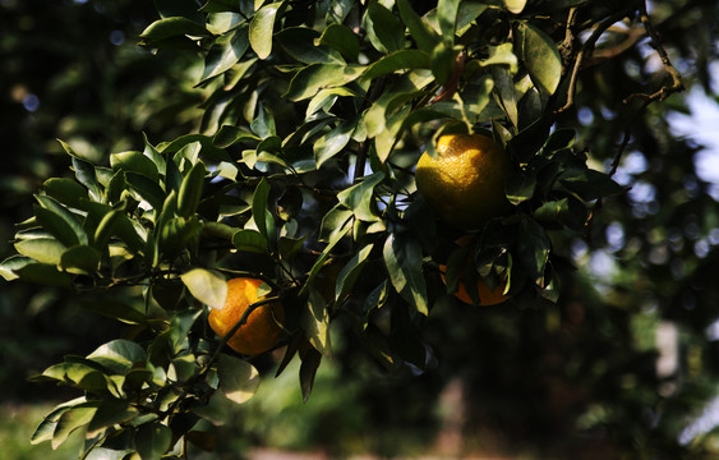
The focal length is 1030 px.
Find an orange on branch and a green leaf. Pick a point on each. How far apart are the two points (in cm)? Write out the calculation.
Orange on branch: at (465, 179), depth ~ 79.0 cm
Green leaf: at (406, 270), depth ~ 78.1 cm
Difference in the image plane ~ 8.3 cm
Depth difference = 79.0 - 78.1 = 0.9 cm
Total distance = sqrt(difference in the image plane**2 + depth difference**2) = sqrt(8.3**2 + 0.9**2) = 8.3 cm
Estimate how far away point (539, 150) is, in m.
0.821
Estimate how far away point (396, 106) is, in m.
0.739
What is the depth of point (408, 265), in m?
0.781
